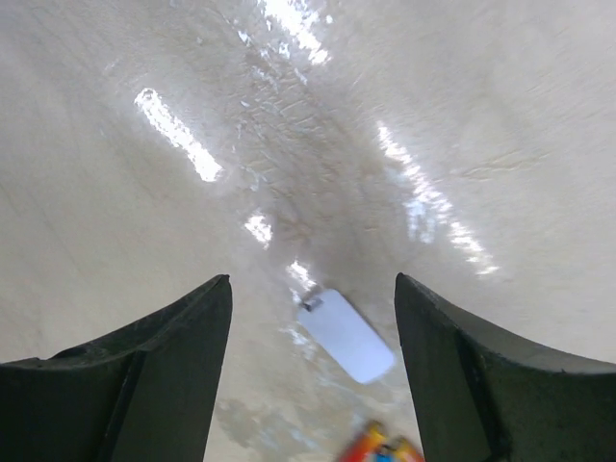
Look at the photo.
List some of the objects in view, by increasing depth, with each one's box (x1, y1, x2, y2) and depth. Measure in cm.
1. white rectangular eraser: [298, 290, 396, 384], 20.9 cm
2. red and yellow object: [338, 421, 387, 462], 21.8 cm

